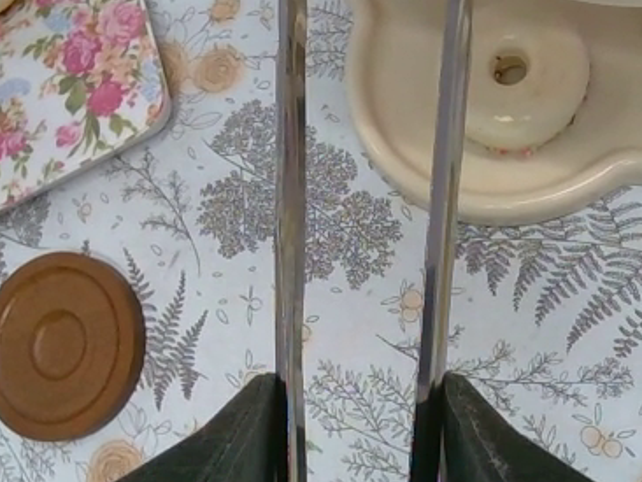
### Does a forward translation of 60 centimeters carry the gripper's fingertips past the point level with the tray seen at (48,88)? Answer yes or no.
yes

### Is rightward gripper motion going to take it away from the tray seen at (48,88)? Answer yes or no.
yes

